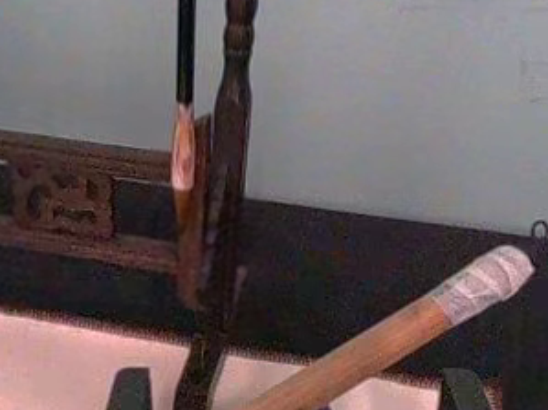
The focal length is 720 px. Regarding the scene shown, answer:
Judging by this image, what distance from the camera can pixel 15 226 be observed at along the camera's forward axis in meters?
0.337

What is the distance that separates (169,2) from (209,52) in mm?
40

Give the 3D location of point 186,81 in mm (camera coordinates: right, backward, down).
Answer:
(-34, -277, -48)

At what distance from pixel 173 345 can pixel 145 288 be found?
1.82 inches

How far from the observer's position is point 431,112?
452mm

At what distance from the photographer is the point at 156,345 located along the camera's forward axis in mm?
360

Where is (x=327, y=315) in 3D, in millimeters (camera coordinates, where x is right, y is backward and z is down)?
(28, -394, 59)

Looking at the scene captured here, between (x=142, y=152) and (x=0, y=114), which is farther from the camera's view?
(x=0, y=114)

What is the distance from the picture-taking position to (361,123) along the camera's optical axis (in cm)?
46.3

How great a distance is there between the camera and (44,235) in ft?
1.102

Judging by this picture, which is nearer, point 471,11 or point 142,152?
point 142,152

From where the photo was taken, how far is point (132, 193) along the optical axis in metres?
0.344

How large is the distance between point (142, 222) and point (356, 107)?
0.581 feet

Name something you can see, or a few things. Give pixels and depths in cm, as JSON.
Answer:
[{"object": "brush", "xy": [339, 365], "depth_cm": 23.7}]

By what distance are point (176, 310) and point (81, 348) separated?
53 millimetres

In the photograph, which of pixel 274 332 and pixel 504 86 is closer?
pixel 274 332

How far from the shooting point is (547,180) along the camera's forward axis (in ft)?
1.517

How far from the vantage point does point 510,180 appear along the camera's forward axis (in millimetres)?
466
